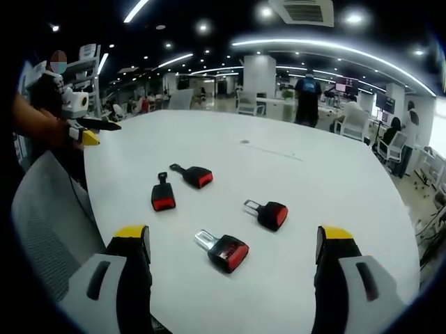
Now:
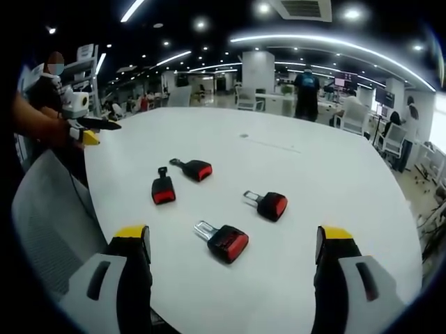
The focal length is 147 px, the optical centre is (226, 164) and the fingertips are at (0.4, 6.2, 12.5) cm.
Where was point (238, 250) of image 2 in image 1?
[238, 260]
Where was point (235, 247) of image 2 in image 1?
[236, 257]
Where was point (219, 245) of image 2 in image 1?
[219, 255]
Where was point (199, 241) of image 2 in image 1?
[200, 251]
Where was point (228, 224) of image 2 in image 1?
[228, 234]
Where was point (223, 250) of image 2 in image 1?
[223, 260]
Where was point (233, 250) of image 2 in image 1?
[234, 261]
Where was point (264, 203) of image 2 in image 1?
[265, 212]
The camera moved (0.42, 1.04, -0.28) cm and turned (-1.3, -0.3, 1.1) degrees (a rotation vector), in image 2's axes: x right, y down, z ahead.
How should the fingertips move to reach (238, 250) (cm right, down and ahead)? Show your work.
In image 1: (238, 260)
Lens distortion: too large to triangulate
Depth by eye ≈ 18.4 cm
Right of the camera ≈ 1.7 cm
Down from the camera ≈ 12.2 cm
Offset = (right, down, depth) - fingertips = (1.7, 12.2, 18.4) - (0.4, 6.2, 12.5) = (1.3, 6.0, 5.9) cm
Between the fingers? no
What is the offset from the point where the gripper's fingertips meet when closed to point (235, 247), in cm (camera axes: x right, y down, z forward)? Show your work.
In image 1: (236, 257)
Lens distortion: too large to triangulate
Depth by eye ≈ 18.2 cm
Right of the camera ≈ 1.2 cm
Down from the camera ≈ 11.5 cm
Offset = (right, down, depth) - fingertips = (1.2, 11.5, 18.2) - (0.4, 6.2, 12.5) = (0.8, 5.3, 5.7) cm
Between the fingers? no
